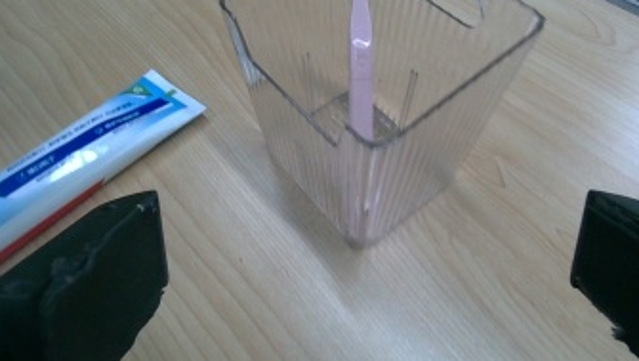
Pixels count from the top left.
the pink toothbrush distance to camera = 20 centimeters
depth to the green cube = no green cube in this image
